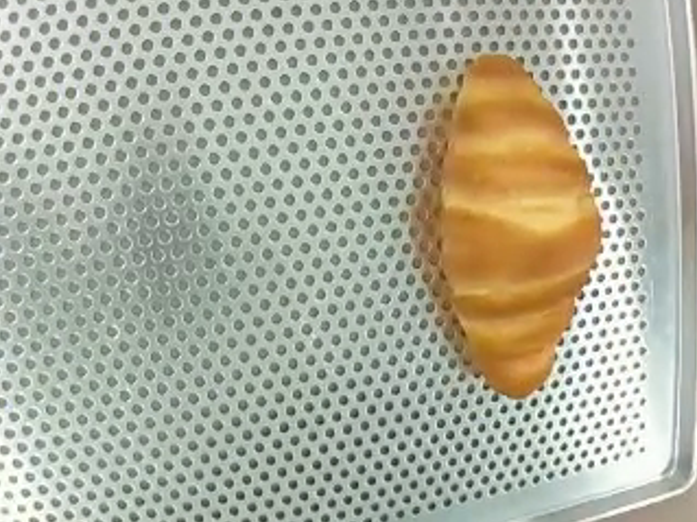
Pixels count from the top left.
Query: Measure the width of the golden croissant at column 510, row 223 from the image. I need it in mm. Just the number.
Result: 67
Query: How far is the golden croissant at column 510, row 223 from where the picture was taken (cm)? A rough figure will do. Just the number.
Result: 30
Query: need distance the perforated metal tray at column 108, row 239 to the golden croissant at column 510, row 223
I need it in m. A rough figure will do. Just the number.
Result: 0.16
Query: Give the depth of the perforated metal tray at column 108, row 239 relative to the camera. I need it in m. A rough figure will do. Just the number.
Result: 0.30
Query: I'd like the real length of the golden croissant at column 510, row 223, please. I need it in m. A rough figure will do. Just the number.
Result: 0.14
